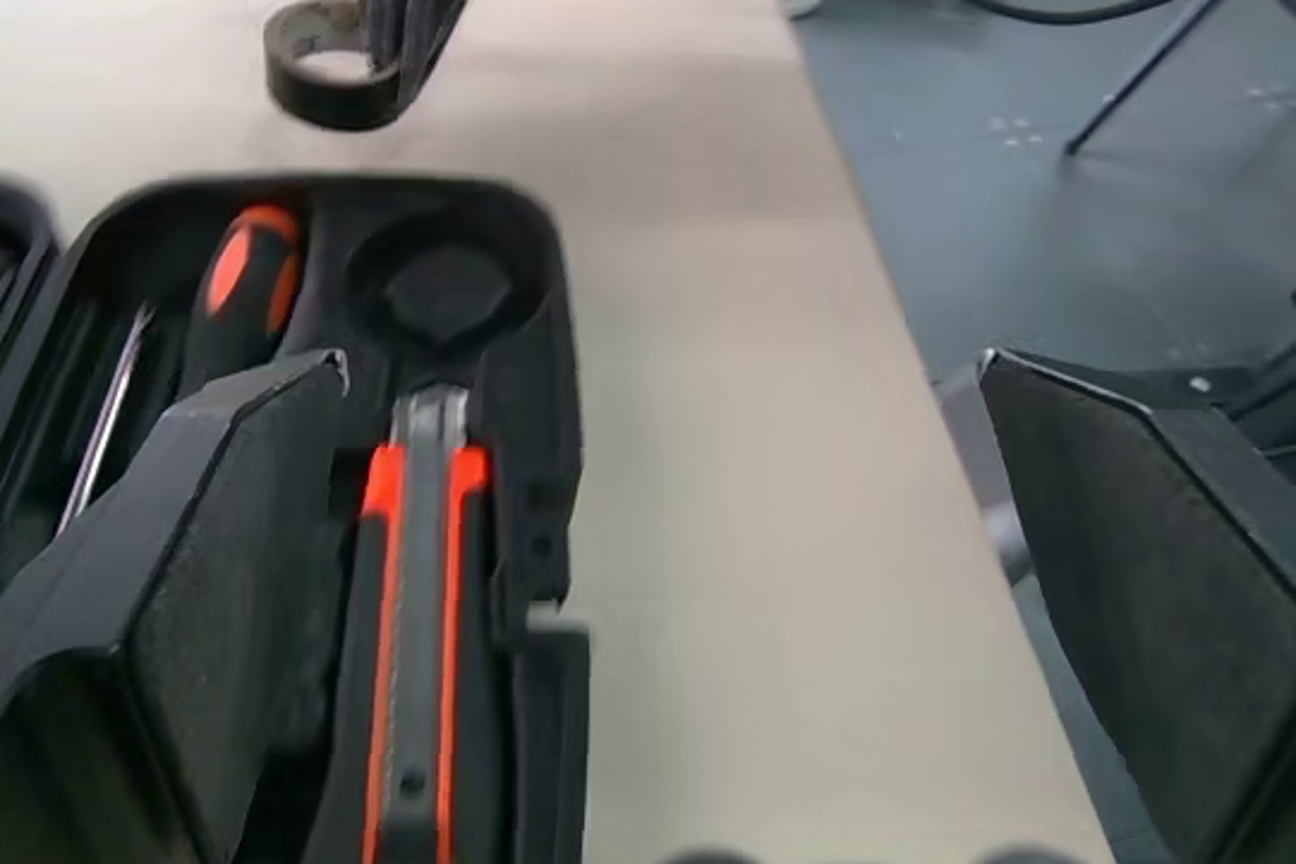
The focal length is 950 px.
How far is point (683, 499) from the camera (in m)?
0.245
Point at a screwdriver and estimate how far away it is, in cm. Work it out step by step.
Pixel: (250, 278)
Edges: (199, 291), (285, 320)
Span in pixels = sqrt((285 - 199)^2 + (320 - 291)^2) = 91 px
Physical span ≈ 2.5 cm
Depth = focal length * physical span / span in pixels = 950 * 2.5 / 91 = 26.1 cm
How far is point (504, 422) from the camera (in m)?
0.226
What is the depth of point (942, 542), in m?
0.237
